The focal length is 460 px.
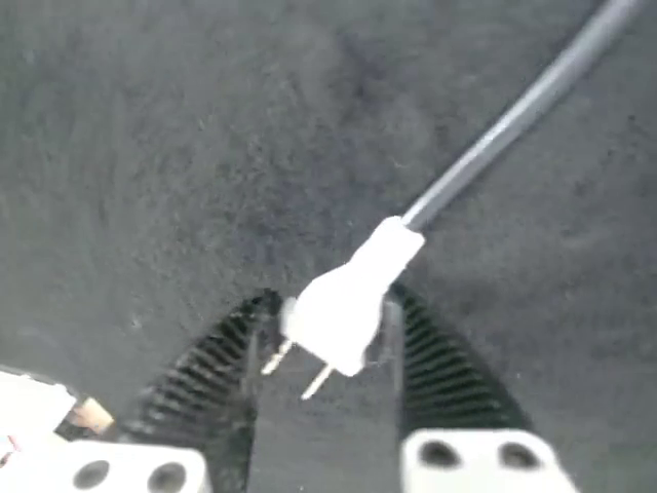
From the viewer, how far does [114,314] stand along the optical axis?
0.161 meters

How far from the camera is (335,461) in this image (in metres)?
0.191

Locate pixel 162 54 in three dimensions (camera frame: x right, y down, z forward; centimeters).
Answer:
(-3.7, -4.2, 10.7)

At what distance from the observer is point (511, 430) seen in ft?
0.268

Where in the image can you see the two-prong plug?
[344, 293]

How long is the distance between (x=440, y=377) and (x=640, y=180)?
64 millimetres

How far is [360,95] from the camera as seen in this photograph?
10.5 centimetres

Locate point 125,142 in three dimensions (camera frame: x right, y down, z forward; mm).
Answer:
(-51, -25, 122)

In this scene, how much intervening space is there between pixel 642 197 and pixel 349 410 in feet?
0.374

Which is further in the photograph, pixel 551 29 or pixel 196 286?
pixel 196 286

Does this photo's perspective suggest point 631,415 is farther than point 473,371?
Yes

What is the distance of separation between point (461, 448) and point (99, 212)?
0.114 meters

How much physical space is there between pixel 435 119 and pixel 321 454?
144 millimetres

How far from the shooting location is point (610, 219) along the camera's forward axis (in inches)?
4.43

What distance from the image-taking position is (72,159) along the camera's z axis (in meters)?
0.127

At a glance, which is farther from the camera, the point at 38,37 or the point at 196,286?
the point at 196,286

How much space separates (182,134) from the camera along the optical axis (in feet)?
0.387

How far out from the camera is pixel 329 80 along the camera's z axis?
0.342 ft
